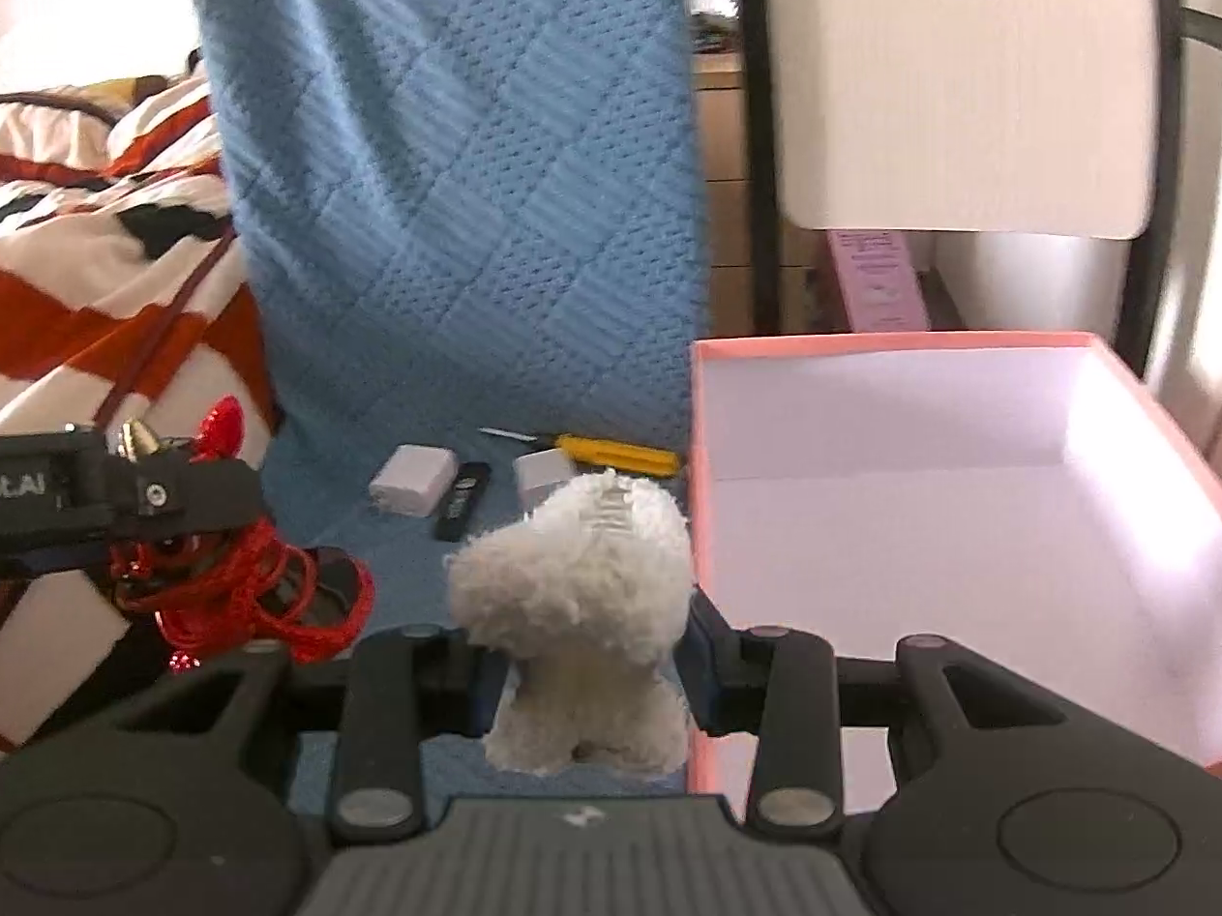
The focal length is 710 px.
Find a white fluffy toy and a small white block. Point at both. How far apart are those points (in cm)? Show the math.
White fluffy toy: at (583, 588), depth: about 10.4 cm
Small white block: at (411, 483), depth: about 52.2 cm
Offset in the image plane: about 13.2 cm
Depth offset = 52.2 - 10.4 = 41.8 cm
Straight-line distance = sqrt(offset in the image plane^2 + depth offset^2) = sqrt(13.2^2 + 41.8^2) = 43.8 cm
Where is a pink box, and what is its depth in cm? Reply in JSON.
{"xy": [998, 491], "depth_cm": 45.7}
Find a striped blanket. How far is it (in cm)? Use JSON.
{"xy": [51, 265], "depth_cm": 45.3}
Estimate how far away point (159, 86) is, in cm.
110.7
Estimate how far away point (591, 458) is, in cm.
53.3
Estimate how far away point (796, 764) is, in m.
0.062
